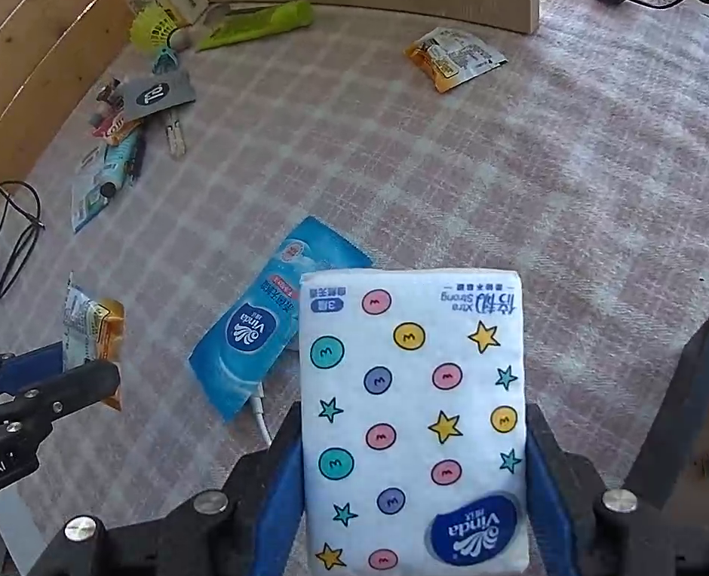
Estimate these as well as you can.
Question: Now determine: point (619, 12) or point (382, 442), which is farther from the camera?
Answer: point (619, 12)

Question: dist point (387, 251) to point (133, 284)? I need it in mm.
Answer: 234mm

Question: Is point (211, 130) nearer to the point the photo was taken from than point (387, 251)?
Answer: no

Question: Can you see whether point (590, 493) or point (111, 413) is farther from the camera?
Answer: point (111, 413)

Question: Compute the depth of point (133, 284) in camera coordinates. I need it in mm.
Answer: 378mm

